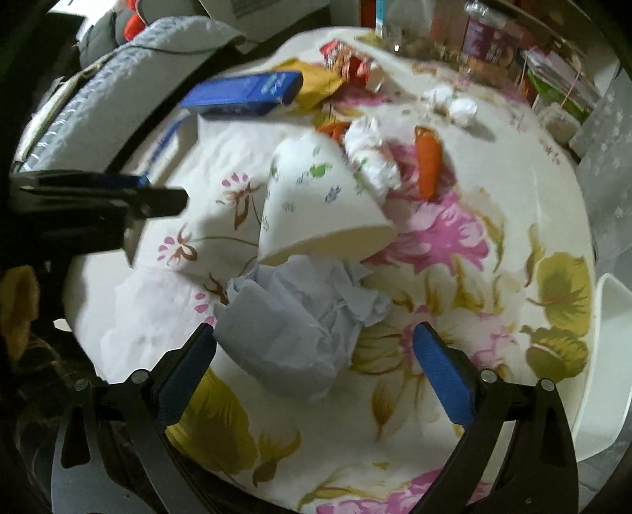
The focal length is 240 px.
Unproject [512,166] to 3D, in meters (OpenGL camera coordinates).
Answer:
(0.212, 0.099, -0.185)

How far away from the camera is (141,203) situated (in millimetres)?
99

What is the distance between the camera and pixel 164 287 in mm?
176

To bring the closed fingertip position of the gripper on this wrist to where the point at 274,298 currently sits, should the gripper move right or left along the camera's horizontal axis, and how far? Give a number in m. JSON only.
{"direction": "left", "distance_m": 0.020}

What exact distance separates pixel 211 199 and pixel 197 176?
41 mm

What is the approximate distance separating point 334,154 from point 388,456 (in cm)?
20.5

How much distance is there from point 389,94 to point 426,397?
0.309 m

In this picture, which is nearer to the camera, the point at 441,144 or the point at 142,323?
the point at 142,323

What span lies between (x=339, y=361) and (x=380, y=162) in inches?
5.38

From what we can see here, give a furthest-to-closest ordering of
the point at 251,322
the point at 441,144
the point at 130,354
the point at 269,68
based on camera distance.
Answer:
1. the point at 269,68
2. the point at 441,144
3. the point at 130,354
4. the point at 251,322

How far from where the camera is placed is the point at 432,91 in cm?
20.2

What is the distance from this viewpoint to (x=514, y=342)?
0.131 meters

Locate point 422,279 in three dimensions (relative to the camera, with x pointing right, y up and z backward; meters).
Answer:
(0.074, -0.015, -0.158)

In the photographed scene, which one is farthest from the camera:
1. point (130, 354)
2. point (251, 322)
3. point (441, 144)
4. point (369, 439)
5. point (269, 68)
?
point (269, 68)

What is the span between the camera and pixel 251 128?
0.232 m

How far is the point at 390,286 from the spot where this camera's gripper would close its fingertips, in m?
0.060

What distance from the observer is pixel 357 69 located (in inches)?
8.22

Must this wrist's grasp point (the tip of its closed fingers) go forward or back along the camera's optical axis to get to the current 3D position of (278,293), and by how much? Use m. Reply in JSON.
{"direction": "back", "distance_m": 0.021}

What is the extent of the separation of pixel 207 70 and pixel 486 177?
18.36 inches

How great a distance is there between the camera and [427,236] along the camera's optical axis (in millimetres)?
169

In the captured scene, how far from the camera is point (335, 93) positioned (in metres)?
0.241

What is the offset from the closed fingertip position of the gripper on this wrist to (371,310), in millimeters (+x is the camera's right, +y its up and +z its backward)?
(31, 6, -8)

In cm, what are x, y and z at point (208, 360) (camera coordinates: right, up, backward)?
(-5.0, -4.8, -9.9)

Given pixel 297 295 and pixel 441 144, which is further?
pixel 441 144

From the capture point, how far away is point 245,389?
14.4 centimetres

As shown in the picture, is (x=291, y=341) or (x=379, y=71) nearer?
(x=291, y=341)

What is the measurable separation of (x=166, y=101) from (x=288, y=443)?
459 mm
